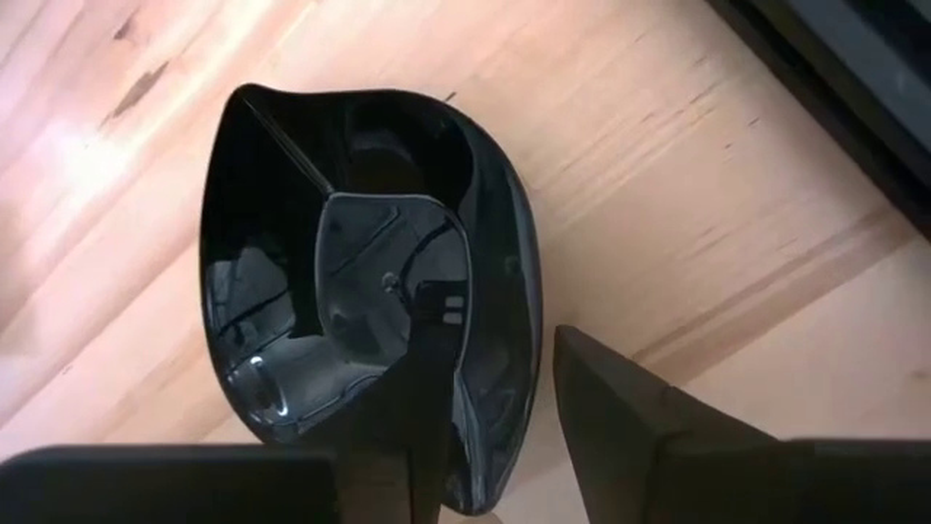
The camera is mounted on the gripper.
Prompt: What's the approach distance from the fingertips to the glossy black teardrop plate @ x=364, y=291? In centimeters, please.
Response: 1.1

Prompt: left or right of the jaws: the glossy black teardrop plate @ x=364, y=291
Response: left

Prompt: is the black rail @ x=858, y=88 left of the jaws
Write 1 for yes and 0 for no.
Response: 0

